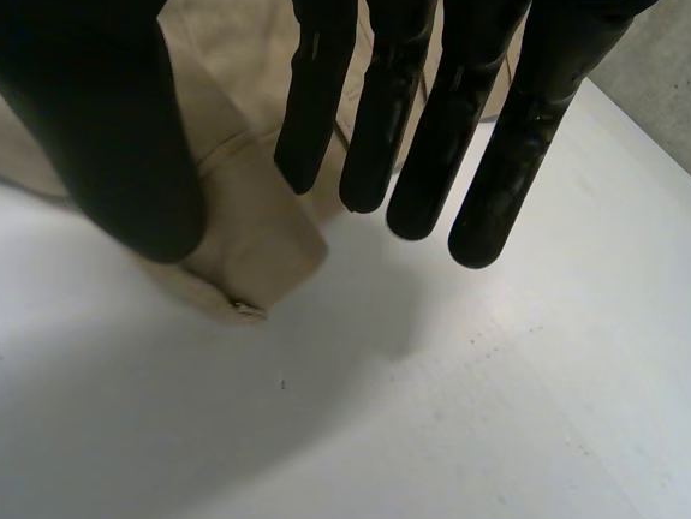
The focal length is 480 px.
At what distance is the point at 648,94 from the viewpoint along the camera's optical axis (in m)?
0.600

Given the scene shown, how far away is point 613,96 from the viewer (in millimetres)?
627

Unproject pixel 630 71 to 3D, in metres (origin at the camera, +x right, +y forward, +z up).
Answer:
(0.361, 0.609, 0.239)

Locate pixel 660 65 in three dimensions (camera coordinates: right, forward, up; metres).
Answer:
(0.383, 0.587, 0.237)

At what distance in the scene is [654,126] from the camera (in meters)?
0.602

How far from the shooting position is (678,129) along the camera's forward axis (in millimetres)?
585

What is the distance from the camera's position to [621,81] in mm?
617

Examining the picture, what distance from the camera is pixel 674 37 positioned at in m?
0.573

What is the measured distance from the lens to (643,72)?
0.599 metres

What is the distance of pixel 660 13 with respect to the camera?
1.901 feet

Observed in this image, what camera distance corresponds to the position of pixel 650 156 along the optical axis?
0.542 m
